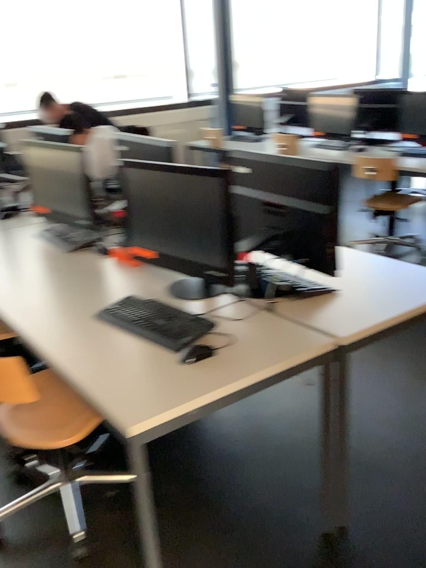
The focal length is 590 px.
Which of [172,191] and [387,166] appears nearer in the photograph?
[172,191]

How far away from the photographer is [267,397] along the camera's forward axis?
276cm

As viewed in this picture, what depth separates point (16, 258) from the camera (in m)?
2.75

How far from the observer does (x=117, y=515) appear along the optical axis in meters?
2.18

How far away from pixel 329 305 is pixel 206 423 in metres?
0.94

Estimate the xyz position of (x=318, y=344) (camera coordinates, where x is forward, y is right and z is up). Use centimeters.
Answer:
(177, 31, -18)

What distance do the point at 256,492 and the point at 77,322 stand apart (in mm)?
926

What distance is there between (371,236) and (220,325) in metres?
3.25

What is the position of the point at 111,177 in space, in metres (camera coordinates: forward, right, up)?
(2.28, -0.39, 0.41)

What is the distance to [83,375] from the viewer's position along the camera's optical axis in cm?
165

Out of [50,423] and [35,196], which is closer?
[50,423]

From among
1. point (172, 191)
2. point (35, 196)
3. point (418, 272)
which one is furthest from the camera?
point (35, 196)

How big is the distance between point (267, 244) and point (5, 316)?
3.19 ft

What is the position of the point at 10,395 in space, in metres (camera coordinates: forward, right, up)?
(2.16, -0.74, -0.41)

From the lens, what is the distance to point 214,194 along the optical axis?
1864mm

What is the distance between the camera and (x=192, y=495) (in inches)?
87.4

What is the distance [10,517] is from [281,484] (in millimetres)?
1005

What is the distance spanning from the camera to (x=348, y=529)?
2008 mm

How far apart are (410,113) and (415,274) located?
2717 millimetres

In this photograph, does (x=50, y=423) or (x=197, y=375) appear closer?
(x=197, y=375)

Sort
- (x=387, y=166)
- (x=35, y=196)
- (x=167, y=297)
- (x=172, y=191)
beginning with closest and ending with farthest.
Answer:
(x=172, y=191) → (x=167, y=297) → (x=35, y=196) → (x=387, y=166)

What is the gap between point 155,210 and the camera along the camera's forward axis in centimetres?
204

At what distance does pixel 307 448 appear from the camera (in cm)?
246
